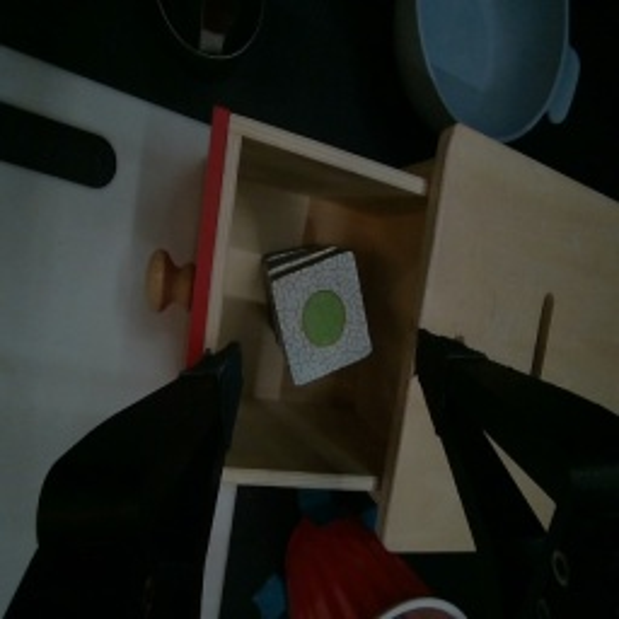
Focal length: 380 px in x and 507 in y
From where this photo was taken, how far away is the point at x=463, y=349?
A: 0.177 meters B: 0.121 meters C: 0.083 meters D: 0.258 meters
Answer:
B: 0.121 meters
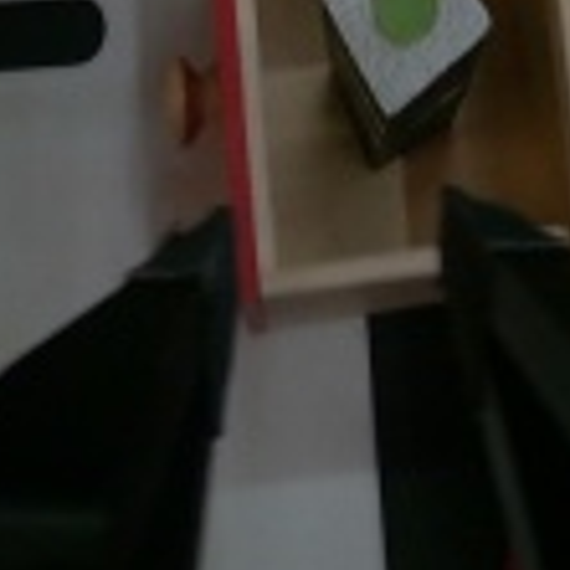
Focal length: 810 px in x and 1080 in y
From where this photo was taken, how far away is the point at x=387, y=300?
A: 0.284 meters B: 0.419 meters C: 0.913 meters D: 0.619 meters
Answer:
A: 0.284 meters
